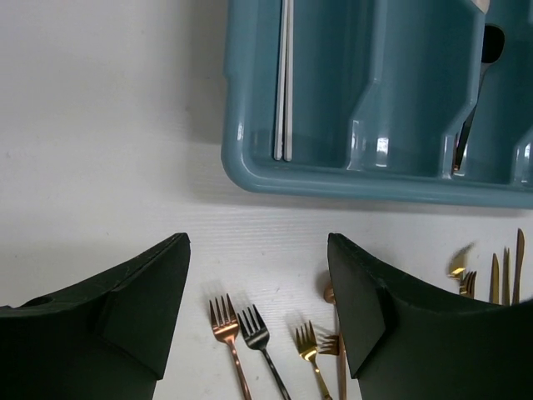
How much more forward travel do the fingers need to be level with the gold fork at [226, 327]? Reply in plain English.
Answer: Estimated 3.2 centimeters.
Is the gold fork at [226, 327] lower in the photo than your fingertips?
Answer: Yes.
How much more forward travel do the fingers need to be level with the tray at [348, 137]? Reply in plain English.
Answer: Estimated 16.8 centimeters.
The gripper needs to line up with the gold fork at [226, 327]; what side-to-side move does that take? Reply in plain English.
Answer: That's 3.8 centimeters left.
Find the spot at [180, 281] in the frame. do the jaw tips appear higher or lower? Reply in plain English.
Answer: The jaw tips are higher in the frame.
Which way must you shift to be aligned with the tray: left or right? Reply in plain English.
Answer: That's right.
